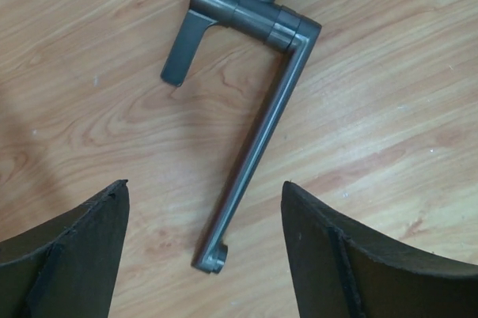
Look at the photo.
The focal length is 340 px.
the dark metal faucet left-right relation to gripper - Right.
